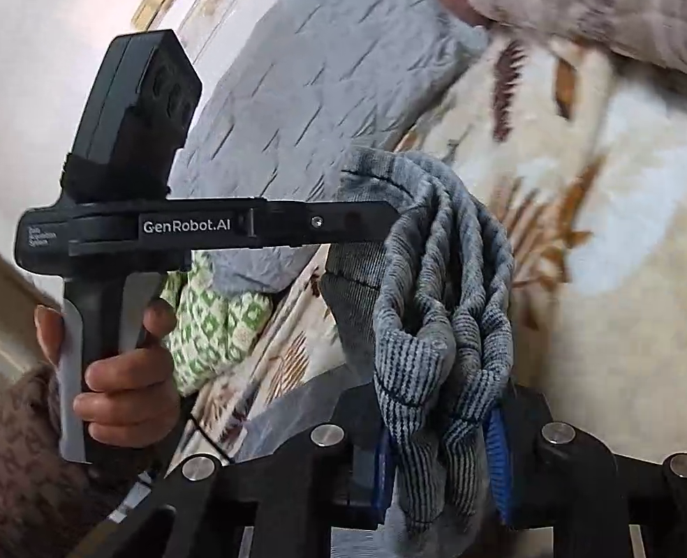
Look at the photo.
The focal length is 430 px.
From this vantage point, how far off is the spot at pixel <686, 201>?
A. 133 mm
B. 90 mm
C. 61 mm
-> A. 133 mm
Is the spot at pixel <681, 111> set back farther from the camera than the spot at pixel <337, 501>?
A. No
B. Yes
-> B. Yes
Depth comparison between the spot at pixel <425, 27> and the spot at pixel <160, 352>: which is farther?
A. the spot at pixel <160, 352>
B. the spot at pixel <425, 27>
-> B. the spot at pixel <425, 27>
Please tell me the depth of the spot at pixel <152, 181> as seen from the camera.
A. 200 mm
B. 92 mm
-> A. 200 mm
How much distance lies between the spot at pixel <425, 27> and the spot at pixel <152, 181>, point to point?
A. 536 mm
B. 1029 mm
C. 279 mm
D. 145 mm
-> A. 536 mm
